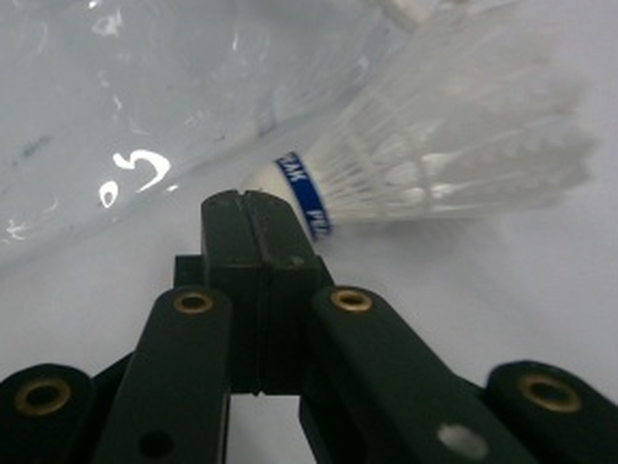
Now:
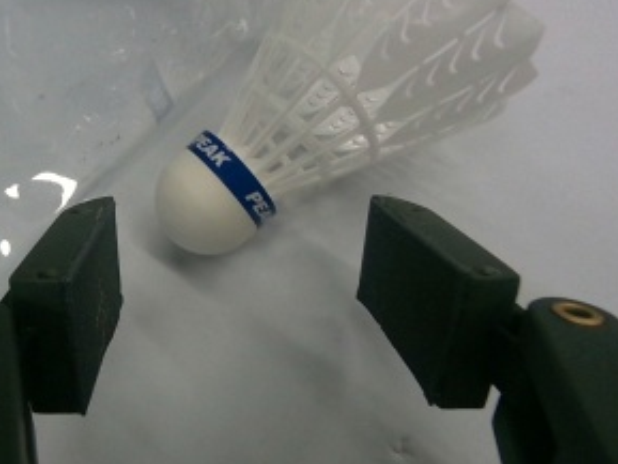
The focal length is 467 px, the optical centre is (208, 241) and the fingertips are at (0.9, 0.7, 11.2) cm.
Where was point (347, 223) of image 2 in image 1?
[394, 265]
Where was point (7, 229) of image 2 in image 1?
[111, 186]
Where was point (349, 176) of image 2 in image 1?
[404, 223]
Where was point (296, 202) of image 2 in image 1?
[351, 231]
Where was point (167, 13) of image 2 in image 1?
[297, 45]
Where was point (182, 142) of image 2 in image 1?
[272, 156]
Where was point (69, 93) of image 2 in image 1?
[192, 89]
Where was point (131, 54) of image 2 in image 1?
[253, 72]
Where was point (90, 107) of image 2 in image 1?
[206, 106]
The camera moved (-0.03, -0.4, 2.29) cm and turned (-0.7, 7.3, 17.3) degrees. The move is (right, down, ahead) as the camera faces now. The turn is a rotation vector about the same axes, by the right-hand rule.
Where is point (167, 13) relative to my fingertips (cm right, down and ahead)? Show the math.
Match in image 1: (297, 45)
Lens distortion: small
Without the rotation = (297, 45) rotated by (0.7, -7.3, -17.3) degrees = (175, 31)
Shift in y = 31 − 13 = 18 px
Pixels from centre = 31 − 241 = -210 px
Depth = (focal length × move down − pixels from centre × move ahead) / shift = (467 × (-0.4) − (-210) × 2.29) / 18 = (-186.8 − (-480.9)) / 18 = 294.1 / 18 = 16.3 cm
Right of the camera = (x − centre x) × depth / focal length = (167 − 208) × 16.3 / 467 = -1.4 cm
Down from the camera = (y − centre y) × depth / focal length = (13 − 241) × 16.3 / 467 = -8.0 cm
Offset = (right, down, depth) − fingertips = (-1.4, -8.0, 16.3) − (0.9, 0.7, 11.2) = (-2.3, -8.7, 5.1) cm
Is that point where the fingertips would close? no
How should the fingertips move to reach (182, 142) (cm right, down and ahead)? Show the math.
Match in image 1: (272, 156)
Lens distortion: small
Without the rotation = (272, 156) rotated by (0.7, -7.3, -17.3) degrees = (184, 144)
Shift in x = 184 − 182 = 2 px, too small to triangulate
Depth ≈ 13.6 cm
Right of the camera = (x − centre x) × depth / focal length = (182 − 208) × 13.6 / 467 = -0.8 cm
Down from the camera = (y − centre y) × depth / focal length = (142 − 241) × 13.6 / 467 = -2.9 cm
Offset = (right, down, depth) − fingertips = (-0.8, -2.9, 13.6) − (0.9, 0.7, 11.2) = (-1.7, -3.6, 2.4) cm
Is that point where the fingertips would close? no
